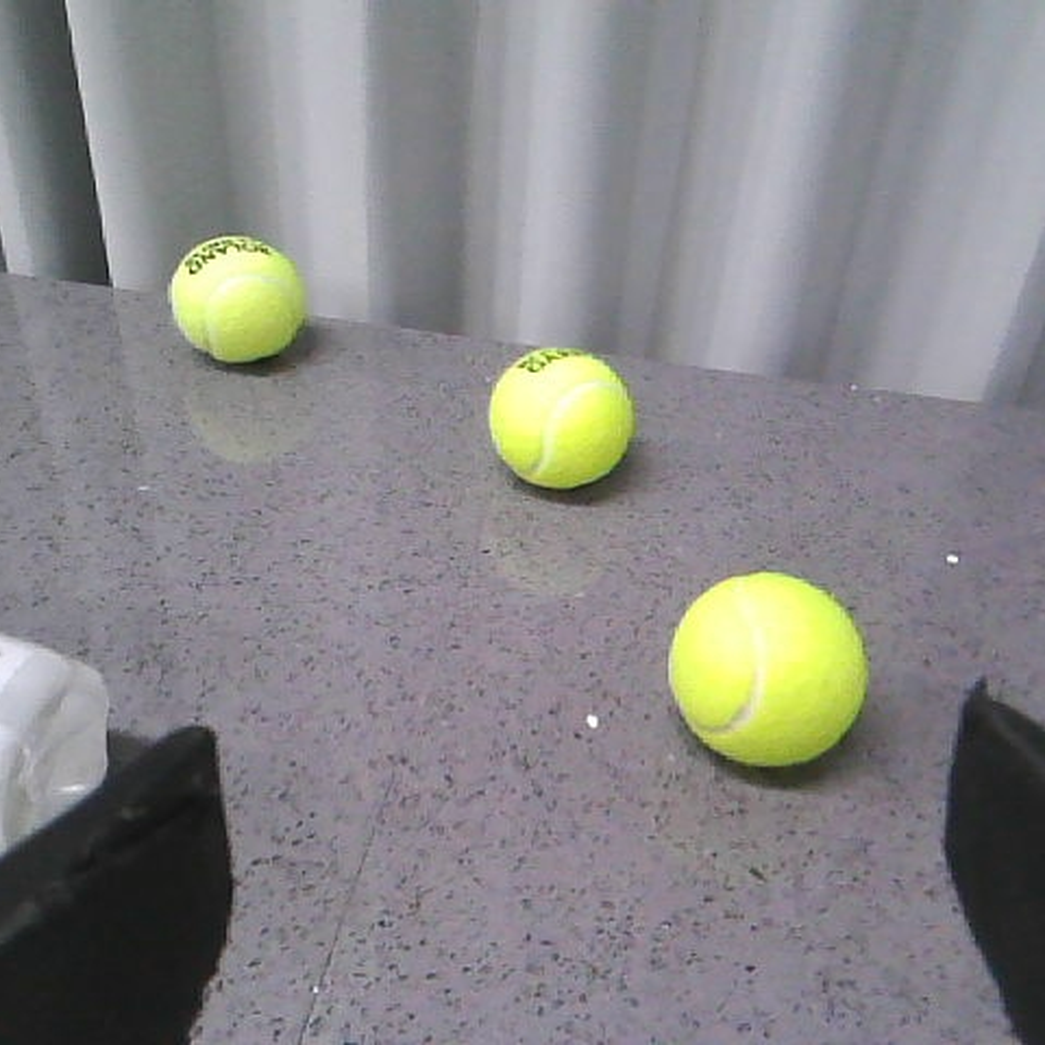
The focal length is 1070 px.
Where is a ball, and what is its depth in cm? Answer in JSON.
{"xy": [765, 665], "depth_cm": 34.8}
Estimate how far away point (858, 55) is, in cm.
56.9
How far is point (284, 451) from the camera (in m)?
0.525
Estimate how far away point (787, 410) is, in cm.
60.4
